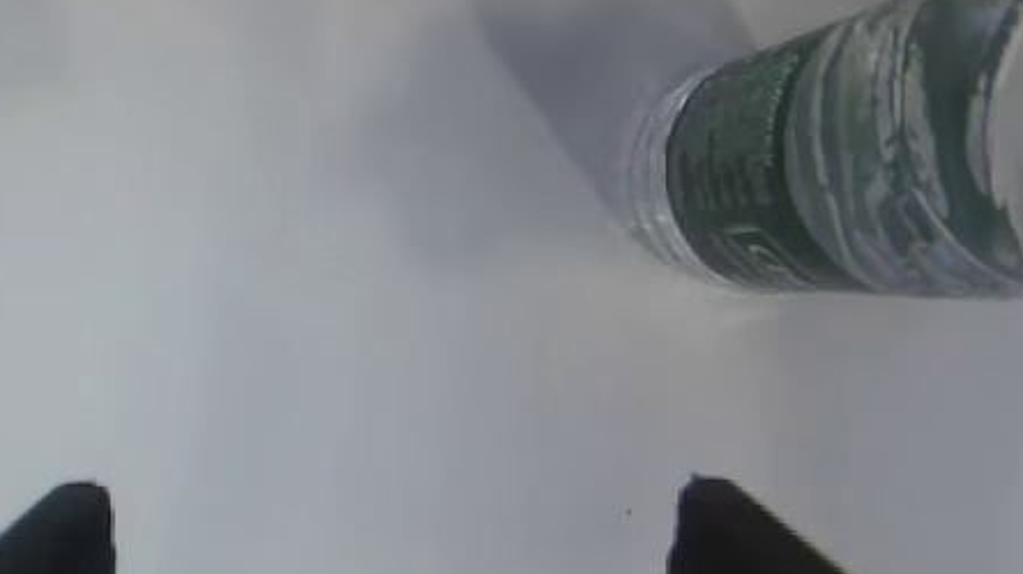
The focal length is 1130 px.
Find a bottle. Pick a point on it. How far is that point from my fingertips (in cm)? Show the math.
Where the fingertips would meet: at (394, 563), depth: about 12.0 cm
Bottle: at (918, 146), depth: about 18.5 cm
Forward = object depth - fingertip depth = 18.5 - 12.0 = 6.5 cm
Right of the fingertips: about 8.6 cm
Down from the fingertips: about -5.1 cm
Total distance = sqrt(forward^2 + right^2 + down^2) = sqrt(6.5^2 + 8.6^2 + (-5.1)^2) = 11.9 cm
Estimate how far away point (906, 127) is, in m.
0.187
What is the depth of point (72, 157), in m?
0.268
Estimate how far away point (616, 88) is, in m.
0.291
